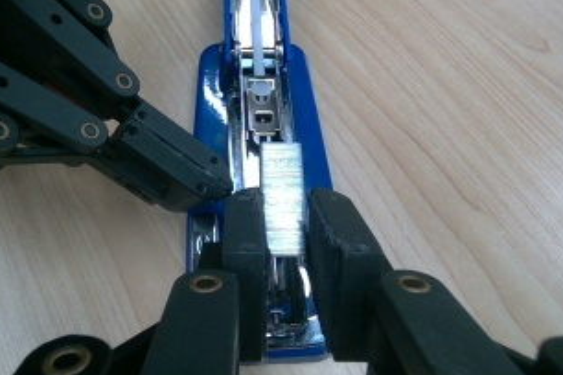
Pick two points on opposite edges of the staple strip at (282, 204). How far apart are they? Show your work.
Physical size ≈ 2.9 cm
Endpoints: (282, 142), (282, 256)
Apparent size = 256 - 142 = 114 px
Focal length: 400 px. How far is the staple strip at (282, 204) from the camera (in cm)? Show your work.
Distance = focal length × physical size / apparent size = 400 × 2.9 / 114 = 10.2 cm
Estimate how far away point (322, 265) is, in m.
0.082
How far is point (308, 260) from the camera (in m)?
0.093
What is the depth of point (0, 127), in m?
0.091
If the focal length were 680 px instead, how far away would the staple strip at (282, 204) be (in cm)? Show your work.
Distance = focal length × physical size / apparent size = 680 × 2.9 / 114 = 17.3 cm
